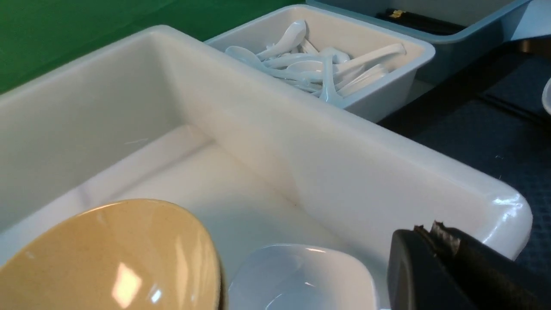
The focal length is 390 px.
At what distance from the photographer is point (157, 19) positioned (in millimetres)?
561

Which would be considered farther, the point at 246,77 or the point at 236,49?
the point at 236,49

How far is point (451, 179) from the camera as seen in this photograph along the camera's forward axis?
0.755 feet

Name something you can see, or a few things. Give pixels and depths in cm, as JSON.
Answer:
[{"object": "yellow bowl", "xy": [112, 258], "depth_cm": 36.9}]

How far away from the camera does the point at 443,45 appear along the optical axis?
495 mm

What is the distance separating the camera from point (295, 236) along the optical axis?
0.415m

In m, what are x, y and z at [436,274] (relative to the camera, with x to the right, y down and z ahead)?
(0.037, 0.027, 0.091)

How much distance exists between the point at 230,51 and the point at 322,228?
0.331 metres

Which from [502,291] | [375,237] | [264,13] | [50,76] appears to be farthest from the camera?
[264,13]

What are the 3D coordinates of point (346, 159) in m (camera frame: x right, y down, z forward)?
(0.055, -0.001, 0.310)

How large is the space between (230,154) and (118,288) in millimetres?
234

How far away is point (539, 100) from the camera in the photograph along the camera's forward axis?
0.491m

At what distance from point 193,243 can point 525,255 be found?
0.950ft

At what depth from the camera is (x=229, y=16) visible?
2.051 ft

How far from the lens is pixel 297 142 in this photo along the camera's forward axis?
14.31 inches

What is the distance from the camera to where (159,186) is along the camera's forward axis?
52.4 cm

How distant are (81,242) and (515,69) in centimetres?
58.7

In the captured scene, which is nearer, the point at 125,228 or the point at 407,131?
the point at 125,228
